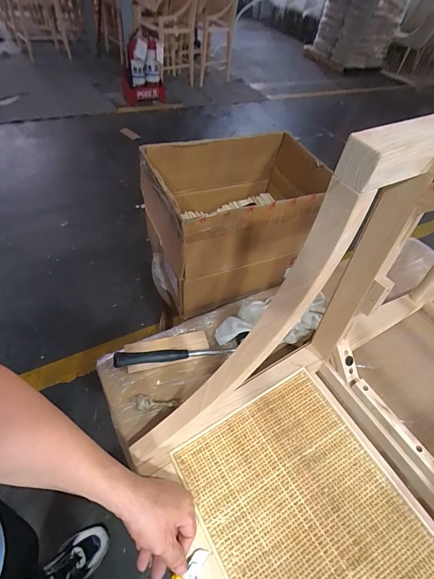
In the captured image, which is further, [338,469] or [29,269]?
[29,269]

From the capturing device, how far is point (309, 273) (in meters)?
0.377

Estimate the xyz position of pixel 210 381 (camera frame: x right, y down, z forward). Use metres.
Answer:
(-0.011, 0.143, 0.483)

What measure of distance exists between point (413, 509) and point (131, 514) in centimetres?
39.5

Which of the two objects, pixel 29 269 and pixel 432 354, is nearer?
pixel 432 354

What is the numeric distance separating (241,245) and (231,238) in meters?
0.037

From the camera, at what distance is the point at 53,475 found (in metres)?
0.344

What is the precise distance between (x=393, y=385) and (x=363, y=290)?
323 millimetres

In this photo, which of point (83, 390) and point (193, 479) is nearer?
point (193, 479)

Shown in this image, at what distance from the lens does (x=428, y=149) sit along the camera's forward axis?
299mm

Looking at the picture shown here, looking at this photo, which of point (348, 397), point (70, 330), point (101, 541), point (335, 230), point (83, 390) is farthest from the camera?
point (70, 330)

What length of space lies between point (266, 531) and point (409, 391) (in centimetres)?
40.9

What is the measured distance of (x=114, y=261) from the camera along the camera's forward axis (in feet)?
6.277

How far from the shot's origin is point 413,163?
0.984ft

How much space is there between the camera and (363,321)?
2.144 feet

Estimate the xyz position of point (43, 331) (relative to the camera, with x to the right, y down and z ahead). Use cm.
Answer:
(-88.6, 21.3, 159.2)

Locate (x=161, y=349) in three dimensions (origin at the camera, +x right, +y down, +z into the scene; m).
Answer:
(-0.108, 0.118, 0.615)

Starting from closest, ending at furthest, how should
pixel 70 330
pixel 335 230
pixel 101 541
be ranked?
pixel 335 230 < pixel 101 541 < pixel 70 330

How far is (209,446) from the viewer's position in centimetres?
51.0

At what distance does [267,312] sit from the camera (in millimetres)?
430

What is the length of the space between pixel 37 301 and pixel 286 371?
4.872 ft

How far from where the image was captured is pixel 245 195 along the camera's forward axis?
95.0 centimetres

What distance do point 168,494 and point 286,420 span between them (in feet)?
0.722
